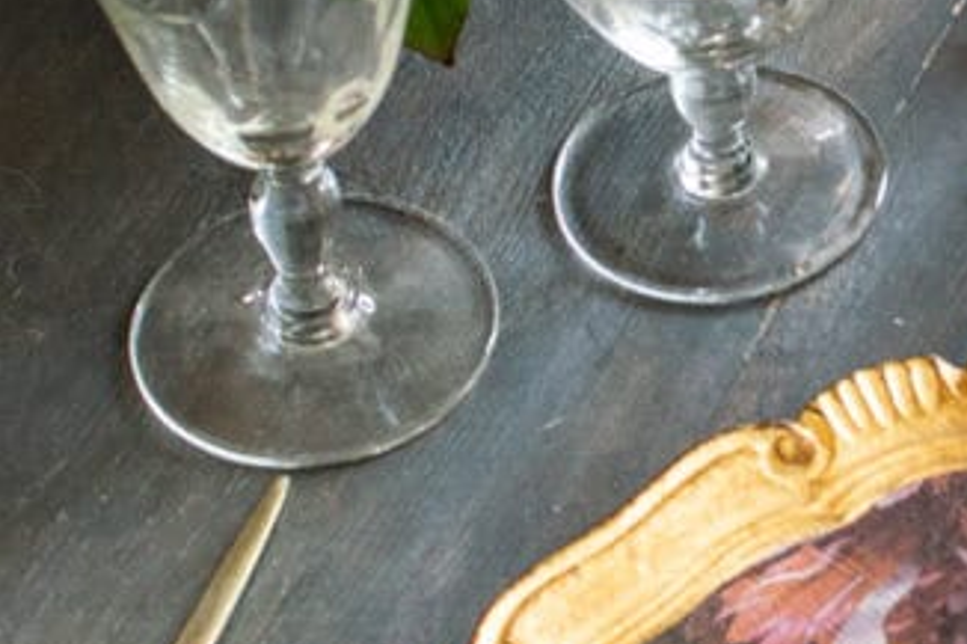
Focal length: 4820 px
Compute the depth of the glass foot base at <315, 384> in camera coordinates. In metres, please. 0.956 m
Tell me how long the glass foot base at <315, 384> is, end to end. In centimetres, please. 7.3 cm
